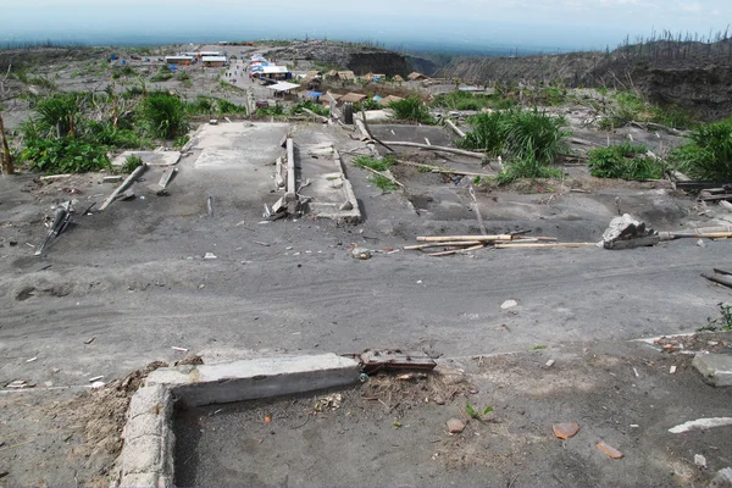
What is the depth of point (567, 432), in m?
3.807
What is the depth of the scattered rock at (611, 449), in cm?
362.6
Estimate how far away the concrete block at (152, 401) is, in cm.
362.1
